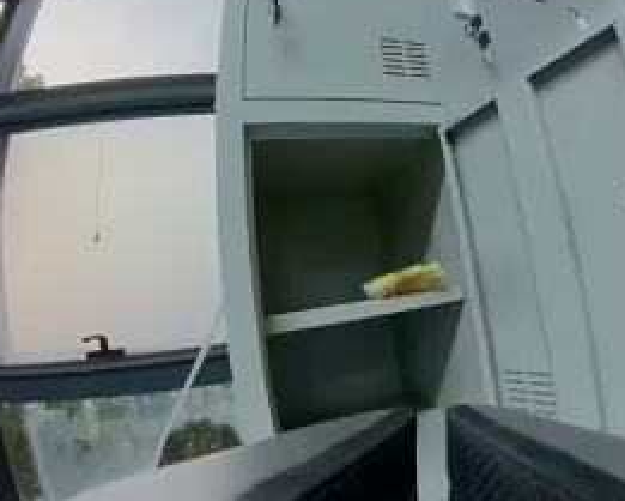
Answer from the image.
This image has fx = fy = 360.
**Question:** What is the distance between the camera and the point at (405, 367), in m? Reply in plain English.
**Answer:** The image puts the point at (405, 367) at a depth of 0.712 metres.

**Question:** Estimate depth: the point at (302, 353). I need it in m. Reply in plain English.
**Answer:** The z-distance from the camera to the point at (302, 353) is 0.743 metres.

**Question:** Please compute the straight-line distance between the point at (520, 269) and the point at (302, 353). I need it in m. Reply in plain English.
**Answer:** distance from the point at (520, 269) to the point at (302, 353) is roughly 0.511 metres

**Question:** How far does the camera sit from the point at (604, 87), in m? Reply in plain English.
**Answer:** The depth of the point at (604, 87) is 0.224 metres.

**Question:** What's the range from the camera to the point at (374, 75), in m? Reply in plain English.
**Answer:** From where the picture was taken, the point at (374, 75) is about 0.424 metres away.

